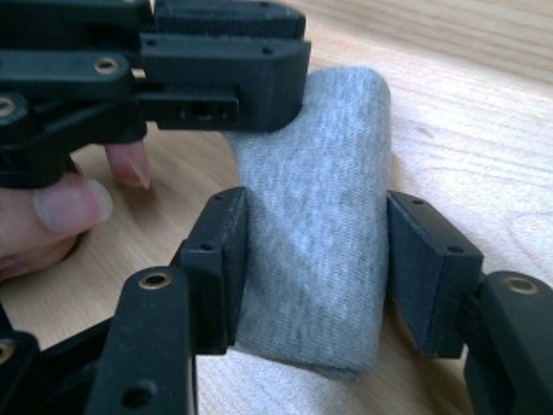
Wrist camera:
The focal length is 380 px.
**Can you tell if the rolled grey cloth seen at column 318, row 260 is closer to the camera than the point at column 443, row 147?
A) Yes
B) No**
A) Yes

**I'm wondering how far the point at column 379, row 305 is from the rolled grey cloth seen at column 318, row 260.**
0.7 in

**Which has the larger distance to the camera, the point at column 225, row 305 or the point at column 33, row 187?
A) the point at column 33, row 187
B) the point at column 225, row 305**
A) the point at column 33, row 187

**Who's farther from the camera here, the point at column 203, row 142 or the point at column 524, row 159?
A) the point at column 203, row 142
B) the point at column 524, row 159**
A) the point at column 203, row 142

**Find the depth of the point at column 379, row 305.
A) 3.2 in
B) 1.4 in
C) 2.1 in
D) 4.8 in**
A) 3.2 in

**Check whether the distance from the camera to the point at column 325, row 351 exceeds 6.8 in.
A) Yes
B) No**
B) No

